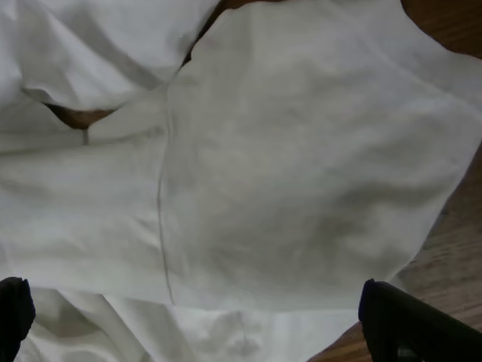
### From the tips of the fingers, how far is it to the white cloth at (x=197, y=233)?
(A) 2.3 inches
(B) 5.4 inches
(C) 3.5 inches
(C) 3.5 inches

